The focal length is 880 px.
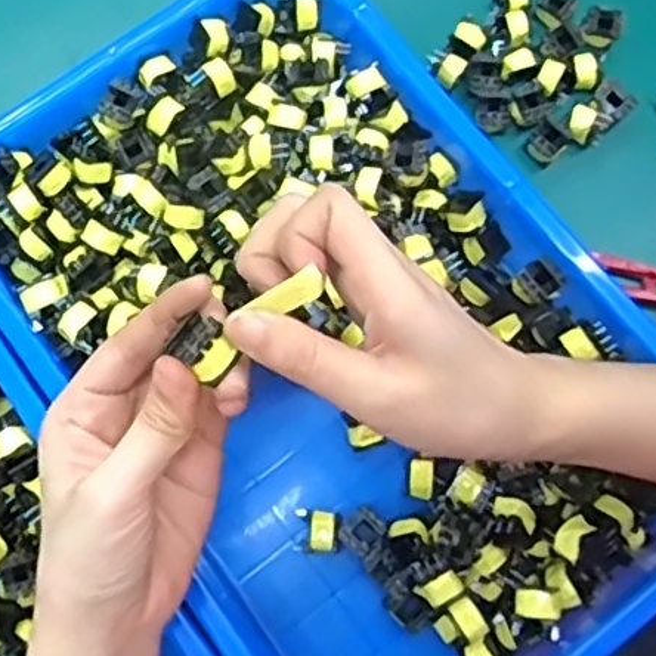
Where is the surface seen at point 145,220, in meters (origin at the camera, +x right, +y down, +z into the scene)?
(-0.090, -0.053, 0.428)

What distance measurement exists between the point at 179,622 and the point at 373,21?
30.1 cm

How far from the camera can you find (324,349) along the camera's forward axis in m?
0.297

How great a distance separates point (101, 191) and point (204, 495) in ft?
0.602

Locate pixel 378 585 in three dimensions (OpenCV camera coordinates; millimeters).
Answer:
(24, 124, 436)

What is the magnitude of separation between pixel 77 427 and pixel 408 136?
22.4 cm

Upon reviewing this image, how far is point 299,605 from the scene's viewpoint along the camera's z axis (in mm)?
440

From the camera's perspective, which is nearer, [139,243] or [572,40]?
[139,243]

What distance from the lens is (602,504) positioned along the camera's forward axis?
1.358 feet

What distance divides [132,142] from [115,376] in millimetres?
172

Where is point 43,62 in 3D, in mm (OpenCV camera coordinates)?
(-166, -155, 499)

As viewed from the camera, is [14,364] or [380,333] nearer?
[380,333]

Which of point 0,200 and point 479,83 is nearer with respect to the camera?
point 0,200

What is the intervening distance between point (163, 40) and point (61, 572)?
279mm

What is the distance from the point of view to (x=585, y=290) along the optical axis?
1.387ft

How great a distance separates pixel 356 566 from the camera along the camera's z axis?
0.443 m

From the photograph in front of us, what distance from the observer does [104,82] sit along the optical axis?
1.469 feet

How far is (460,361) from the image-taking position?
30.8 centimetres

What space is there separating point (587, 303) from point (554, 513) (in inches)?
3.94

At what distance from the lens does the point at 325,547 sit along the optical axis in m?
0.431

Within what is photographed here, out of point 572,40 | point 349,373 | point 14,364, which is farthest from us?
point 572,40

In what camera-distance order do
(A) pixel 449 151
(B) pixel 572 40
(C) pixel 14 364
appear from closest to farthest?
(C) pixel 14 364
(A) pixel 449 151
(B) pixel 572 40

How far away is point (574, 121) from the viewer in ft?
1.591
